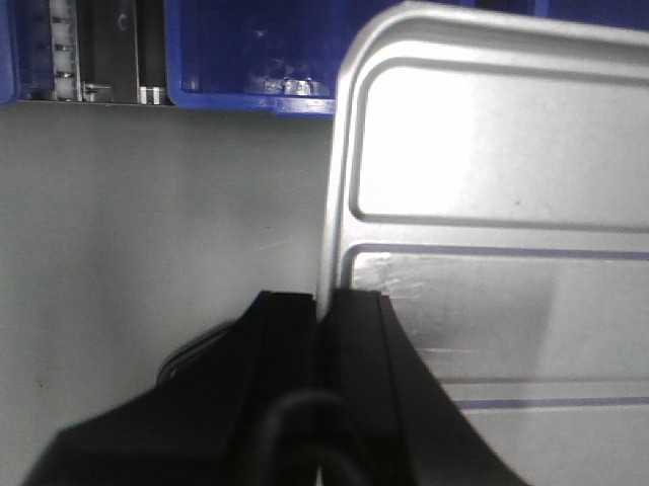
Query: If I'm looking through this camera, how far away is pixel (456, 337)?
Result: 14.3 cm
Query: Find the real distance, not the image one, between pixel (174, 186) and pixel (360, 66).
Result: 84.9 cm
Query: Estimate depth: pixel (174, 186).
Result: 92.5 cm
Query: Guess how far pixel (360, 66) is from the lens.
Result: 12.0 cm
